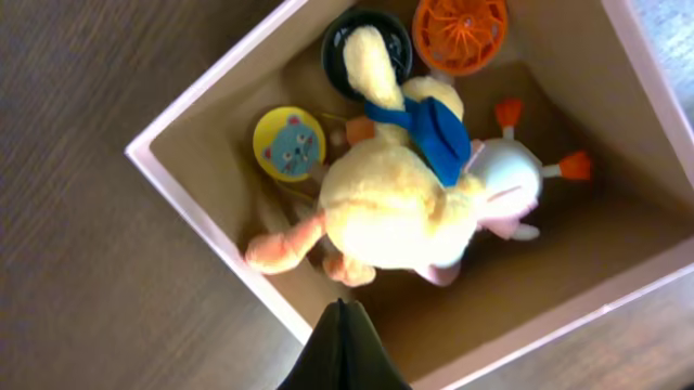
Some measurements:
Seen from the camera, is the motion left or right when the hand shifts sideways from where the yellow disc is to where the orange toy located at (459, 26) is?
right
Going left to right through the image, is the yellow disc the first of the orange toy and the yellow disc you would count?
yes
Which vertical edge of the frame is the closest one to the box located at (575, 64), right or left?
right
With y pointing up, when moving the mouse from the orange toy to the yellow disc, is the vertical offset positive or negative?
negative
